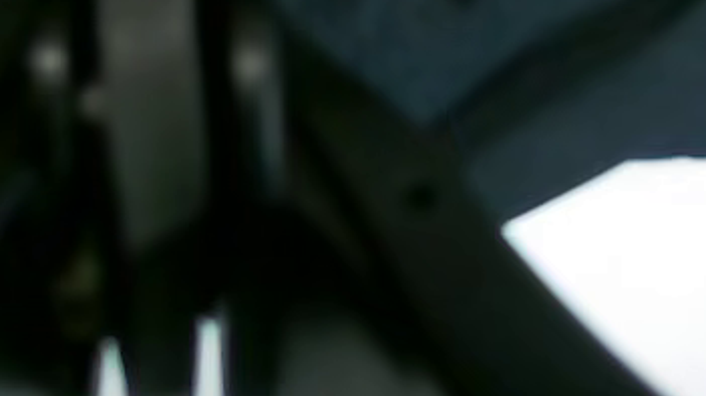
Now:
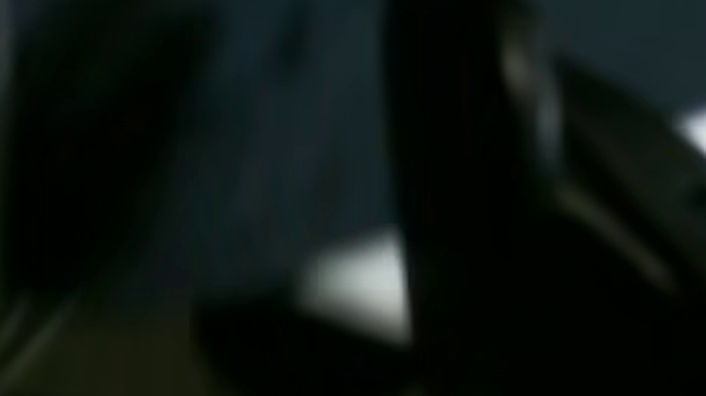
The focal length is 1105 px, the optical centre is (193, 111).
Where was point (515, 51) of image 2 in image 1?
on the gripper
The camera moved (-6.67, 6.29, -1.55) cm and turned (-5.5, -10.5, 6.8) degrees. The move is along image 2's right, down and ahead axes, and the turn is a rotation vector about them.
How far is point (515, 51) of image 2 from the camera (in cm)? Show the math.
Match in image 1: it moves with the camera, so can't triangulate
Depth by eye ≈ 8.2 cm
